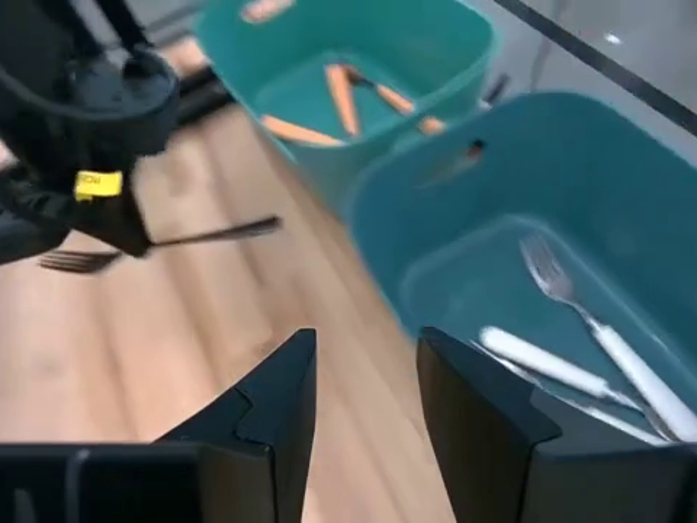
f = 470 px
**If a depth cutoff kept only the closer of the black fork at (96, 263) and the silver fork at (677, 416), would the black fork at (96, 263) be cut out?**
yes

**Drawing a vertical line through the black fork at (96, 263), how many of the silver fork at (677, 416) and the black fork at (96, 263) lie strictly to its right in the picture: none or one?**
one

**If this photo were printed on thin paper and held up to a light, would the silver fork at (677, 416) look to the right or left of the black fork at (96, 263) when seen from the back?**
left

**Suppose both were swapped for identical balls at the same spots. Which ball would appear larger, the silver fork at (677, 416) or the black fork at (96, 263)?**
the silver fork

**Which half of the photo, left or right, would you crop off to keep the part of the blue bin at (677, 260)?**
left

